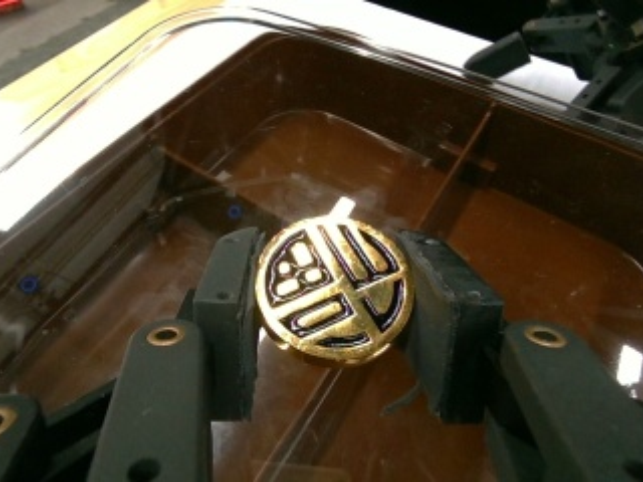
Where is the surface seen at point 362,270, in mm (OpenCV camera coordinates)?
(8, 6, 92)

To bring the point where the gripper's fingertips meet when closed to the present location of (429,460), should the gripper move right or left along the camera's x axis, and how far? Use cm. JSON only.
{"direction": "right", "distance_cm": 4.3}

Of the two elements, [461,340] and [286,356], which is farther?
[286,356]

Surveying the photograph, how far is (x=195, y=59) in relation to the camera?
13.04 inches

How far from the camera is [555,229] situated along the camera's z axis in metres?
0.258

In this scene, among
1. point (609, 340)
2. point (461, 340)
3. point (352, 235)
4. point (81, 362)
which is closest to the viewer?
point (461, 340)

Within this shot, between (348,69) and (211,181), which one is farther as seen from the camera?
(348,69)

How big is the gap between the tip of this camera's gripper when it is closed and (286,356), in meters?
0.100

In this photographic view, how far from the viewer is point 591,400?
0.057m

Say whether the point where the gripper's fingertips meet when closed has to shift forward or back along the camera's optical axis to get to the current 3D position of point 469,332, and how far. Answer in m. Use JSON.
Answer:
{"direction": "back", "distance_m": 0.040}

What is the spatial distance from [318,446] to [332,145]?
0.582ft

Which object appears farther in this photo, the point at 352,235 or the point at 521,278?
the point at 521,278

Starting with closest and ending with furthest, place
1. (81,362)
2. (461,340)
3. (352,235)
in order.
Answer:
1. (461,340)
2. (352,235)
3. (81,362)

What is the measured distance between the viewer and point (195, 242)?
0.230 meters

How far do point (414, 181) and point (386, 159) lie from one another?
2.3 cm

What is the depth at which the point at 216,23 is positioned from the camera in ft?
1.183

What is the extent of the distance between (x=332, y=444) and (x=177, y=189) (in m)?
0.143

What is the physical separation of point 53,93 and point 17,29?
5.080ft

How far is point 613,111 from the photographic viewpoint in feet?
0.768

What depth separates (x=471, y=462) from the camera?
0.185 meters

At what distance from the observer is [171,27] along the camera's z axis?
0.360m

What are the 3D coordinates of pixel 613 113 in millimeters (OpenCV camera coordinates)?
(149, -66, 234)

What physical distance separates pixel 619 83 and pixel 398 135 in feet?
0.380

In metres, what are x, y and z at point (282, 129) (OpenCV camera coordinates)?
(-0.026, -0.073, 0.284)

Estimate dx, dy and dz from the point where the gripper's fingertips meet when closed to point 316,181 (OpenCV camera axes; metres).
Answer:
(-0.005, -0.043, 0.148)

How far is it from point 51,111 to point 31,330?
0.184 metres

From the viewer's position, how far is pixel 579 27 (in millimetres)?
275
